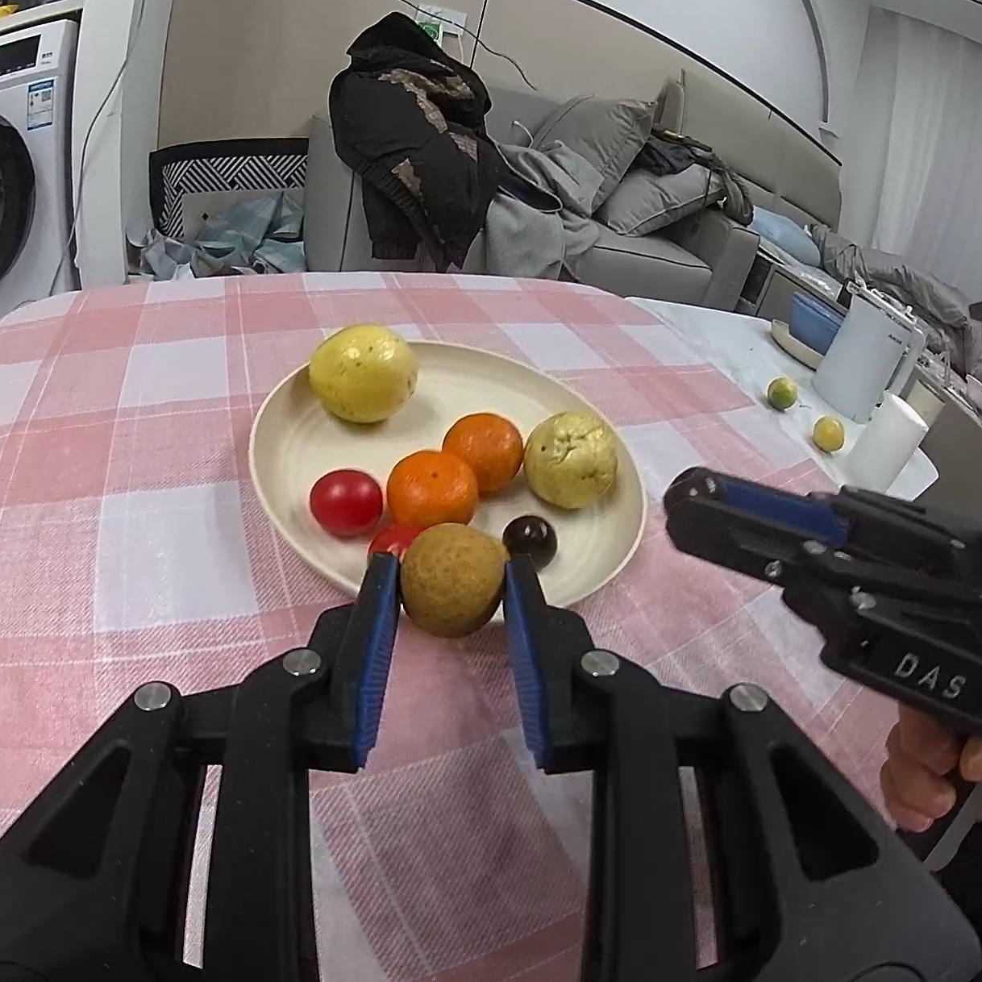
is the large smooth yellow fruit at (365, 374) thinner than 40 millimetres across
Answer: No
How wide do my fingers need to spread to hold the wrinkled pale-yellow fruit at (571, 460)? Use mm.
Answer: 46 millimetres
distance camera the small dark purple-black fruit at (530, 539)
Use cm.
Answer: 20.5 centimetres
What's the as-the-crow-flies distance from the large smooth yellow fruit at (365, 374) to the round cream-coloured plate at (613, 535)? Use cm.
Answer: 14.3 centimetres
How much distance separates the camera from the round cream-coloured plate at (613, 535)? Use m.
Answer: 0.226 metres
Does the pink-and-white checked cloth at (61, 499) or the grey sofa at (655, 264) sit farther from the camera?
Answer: The grey sofa
